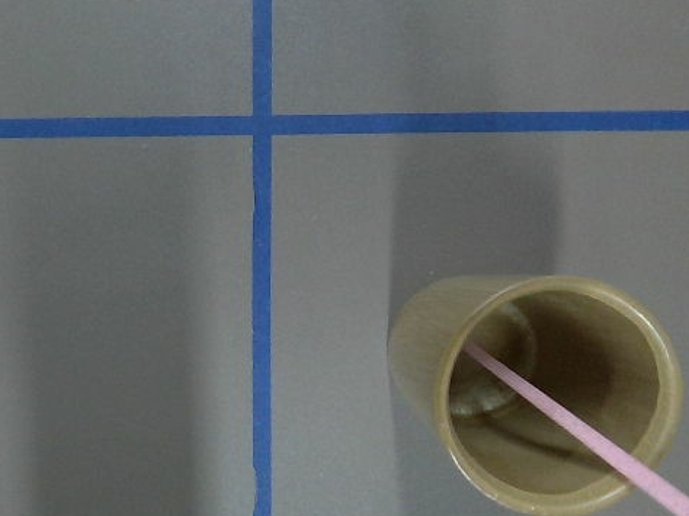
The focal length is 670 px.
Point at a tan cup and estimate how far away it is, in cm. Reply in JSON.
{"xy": [571, 333], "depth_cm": 29.9}
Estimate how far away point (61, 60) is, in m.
0.353
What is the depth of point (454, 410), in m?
0.348
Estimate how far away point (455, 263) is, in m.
0.352
